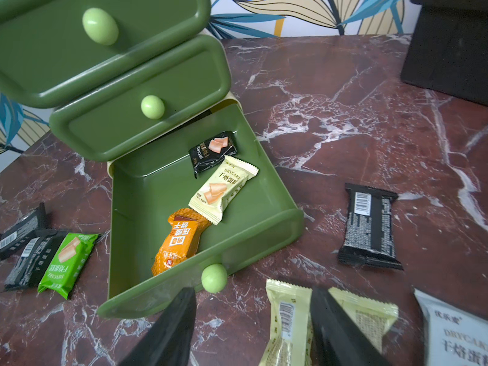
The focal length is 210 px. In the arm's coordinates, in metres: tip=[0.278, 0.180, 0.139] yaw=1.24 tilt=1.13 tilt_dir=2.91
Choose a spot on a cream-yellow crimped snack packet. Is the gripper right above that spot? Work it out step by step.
Cream-yellow crimped snack packet: at (286, 319)
Where the gripper would land: (278, 322)
Error right in the image ~ 0.007 m
Error up in the image ~ 0.001 m
Image right, in the arm's axes = (cos(yaw), sin(yaw)) = (cos(1.24), sin(1.24)) = (0.325, 0.946)
Image up, in the arm's axes = (-sin(yaw), cos(yaw)) = (-0.946, 0.325)
Move = error right * image right + error up * image up = 0.007 * (0.325, 0.946) + 0.001 * (-0.946, 0.325) = (0.001, 0.007) m
Goal = tip + move = (0.278, 0.180) + (0.001, 0.007) = (0.279, 0.187) m
Distance to move = sqrt(0.001**2 + 0.007**2) = 0.007 m
Lined up (within 0.02 m)? 0.007 < 0.02, so yes
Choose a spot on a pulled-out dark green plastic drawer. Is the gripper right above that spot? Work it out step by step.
Pulled-out dark green plastic drawer: at (141, 195)
Where the gripper would land: (278, 322)
Error right in the image ~ -0.195 m
Error up in the image ~ 0.152 m
Image right, in the arm's axes = (cos(yaw), sin(yaw)) = (cos(1.24), sin(1.24)) = (0.325, 0.946)
Image up, in the arm's axes = (-sin(yaw), cos(yaw)) = (-0.946, 0.325)
Move = error right * image right + error up * image up = -0.195 * (0.325, 0.946) + 0.152 * (-0.946, 0.325) = (-0.207, -0.135) m
Goal = tip + move = (0.278, 0.180) + (-0.207, -0.135) = (0.071, 0.045) m
Distance to move = sqrt((-0.207)**2 + (-0.135)**2) = 0.247 m
Lined up (within 0.02 m)? 0.247 >= 0.02, so no
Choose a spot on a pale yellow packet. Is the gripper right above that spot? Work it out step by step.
Pale yellow packet: at (222, 189)
Where the gripper would land: (278, 322)
Error right in the image ~ -0.062 m
Error up in the image ~ 0.134 m
Image right, in the arm's axes = (cos(yaw), sin(yaw)) = (cos(1.24), sin(1.24)) = (0.325, 0.946)
Image up, in the arm's axes = (-sin(yaw), cos(yaw)) = (-0.946, 0.325)
Move = error right * image right + error up * image up = -0.062 * (0.325, 0.946) + 0.134 * (-0.946, 0.325) = (-0.147, -0.015) m
Goal = tip + move = (0.278, 0.180) + (-0.147, -0.015) = (0.131, 0.165) m
Distance to move = sqrt((-0.147)**2 + (-0.015)**2) = 0.148 m
Lined up (within 0.02 m)? 0.148 >= 0.02, so no
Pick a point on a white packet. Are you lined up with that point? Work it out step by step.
White packet: at (458, 336)
Where the gripper would land: (278, 322)
Error right in the image ~ 0.133 m
Error up in the image ~ -0.009 m
Image right, in the arm's axes = (cos(yaw), sin(yaw)) = (cos(1.24), sin(1.24)) = (0.325, 0.946)
Image up, in the arm's axes = (-sin(yaw), cos(yaw)) = (-0.946, 0.325)
Move = error right * image right + error up * image up = 0.133 * (0.325, 0.946) + (-0.009) * (-0.946, 0.325) = (0.052, 0.123) m
Goal = tip + move = (0.278, 0.180) + (0.052, 0.123) = (0.330, 0.303) m
Distance to move = sqrt(0.052**2 + 0.123**2) = 0.134 m
Lined up (within 0.02 m)? 0.134 >= 0.02, so no
